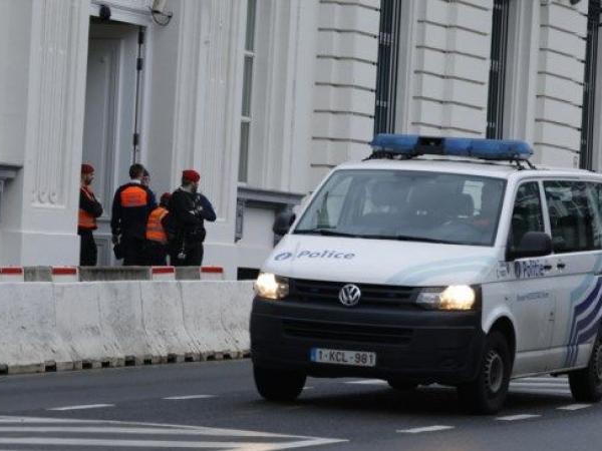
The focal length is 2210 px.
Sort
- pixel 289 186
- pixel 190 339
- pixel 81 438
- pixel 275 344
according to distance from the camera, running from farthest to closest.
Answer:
1. pixel 289 186
2. pixel 190 339
3. pixel 275 344
4. pixel 81 438

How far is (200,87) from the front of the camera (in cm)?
2891

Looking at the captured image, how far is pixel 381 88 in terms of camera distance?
34.0m

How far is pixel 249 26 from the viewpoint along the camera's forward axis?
31082 mm

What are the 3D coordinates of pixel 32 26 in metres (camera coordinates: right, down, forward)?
(-3.02, -2.24, 24.94)

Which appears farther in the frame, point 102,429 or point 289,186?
point 289,186

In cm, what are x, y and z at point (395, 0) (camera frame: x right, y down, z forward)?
(146, -346, 3402)

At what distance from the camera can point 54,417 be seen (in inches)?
569

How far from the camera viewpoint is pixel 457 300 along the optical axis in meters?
15.3

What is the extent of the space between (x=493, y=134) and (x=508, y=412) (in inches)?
875

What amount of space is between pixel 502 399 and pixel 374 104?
57.7ft

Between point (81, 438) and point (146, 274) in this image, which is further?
point (146, 274)

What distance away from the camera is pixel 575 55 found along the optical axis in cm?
4029

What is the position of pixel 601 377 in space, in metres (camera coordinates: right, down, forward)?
(2.44, 1.23, 17.94)

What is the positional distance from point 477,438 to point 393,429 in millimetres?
620

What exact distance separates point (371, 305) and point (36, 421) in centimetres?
259

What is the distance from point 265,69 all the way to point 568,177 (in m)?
13.8

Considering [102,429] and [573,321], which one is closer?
[102,429]

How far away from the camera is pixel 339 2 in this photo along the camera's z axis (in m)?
31.9

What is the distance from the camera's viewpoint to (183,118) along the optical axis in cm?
2884

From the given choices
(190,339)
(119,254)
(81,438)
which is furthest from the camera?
(119,254)

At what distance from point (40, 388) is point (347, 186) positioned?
2925mm

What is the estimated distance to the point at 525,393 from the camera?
18726 mm
